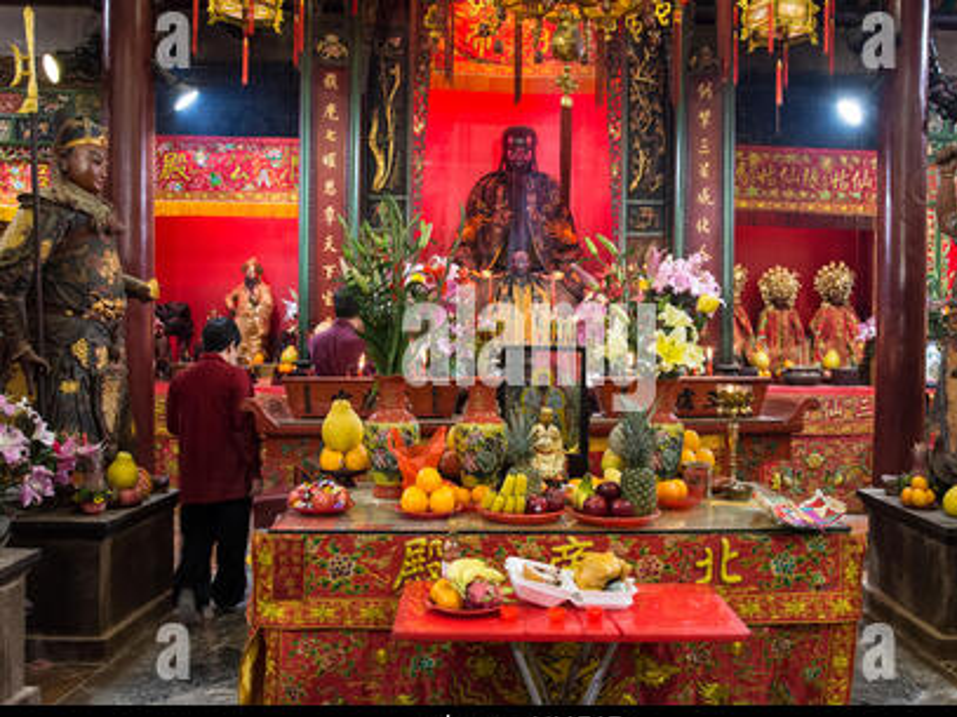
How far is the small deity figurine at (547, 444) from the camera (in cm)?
269.0
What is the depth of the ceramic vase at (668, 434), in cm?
284.6
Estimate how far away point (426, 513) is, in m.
2.451
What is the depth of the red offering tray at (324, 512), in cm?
245.7
